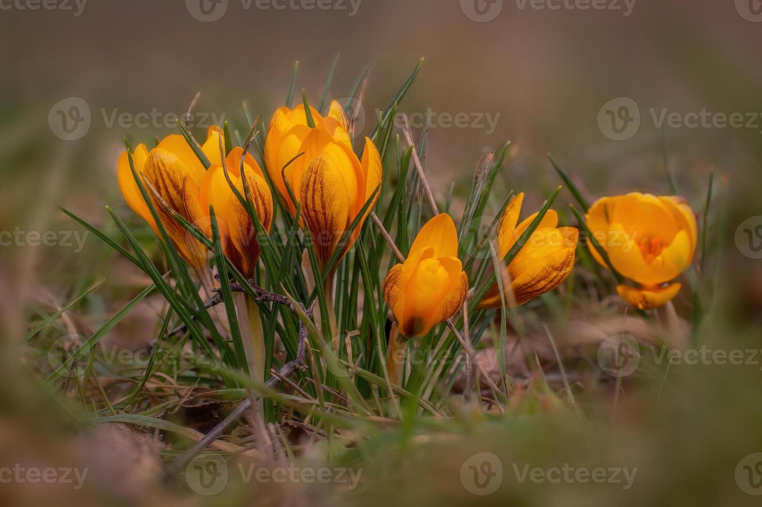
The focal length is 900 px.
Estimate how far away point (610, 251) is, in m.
0.322
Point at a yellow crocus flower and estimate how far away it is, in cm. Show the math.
Location: (322, 173)
Opposite edges: (296, 107), (348, 249)
Size in the image = √((348 − 296)² + (249 − 107)²) = 151 px
Physical size ≈ 4.0 cm
Depth = focal length × physical size / size in the image = 900 × 4.0 / 151 = 23.8 cm
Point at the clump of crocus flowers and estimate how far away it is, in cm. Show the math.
Location: (351, 197)
Opposite edges: (122, 189), (680, 271)
Size in the image = √((680 − 122)² + (271 − 189)²) = 564 px
Physical size ≈ 15.4 cm
Depth = focal length × physical size / size in the image = 900 × 15.4 / 564 = 24.6 cm
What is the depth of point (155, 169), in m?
0.240
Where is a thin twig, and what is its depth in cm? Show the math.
Location: (418, 165)
Opposite edges: (402, 113), (436, 213)
Size in the image = √((436 − 402)² + (213 − 113)²) = 106 px
Physical size ≈ 3.2 cm
Depth = focal length × physical size / size in the image = 900 × 3.2 / 106 = 27.2 cm
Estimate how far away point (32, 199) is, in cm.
32.9
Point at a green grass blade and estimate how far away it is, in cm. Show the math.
Location: (99, 334)
Opposite edges: (46, 383), (155, 283)
Size in the image = √((155 − 46)² + (383 − 283)²) = 148 px
Physical size ≈ 4.4 cm
Depth = focal length × physical size / size in the image = 900 × 4.4 / 148 = 26.8 cm
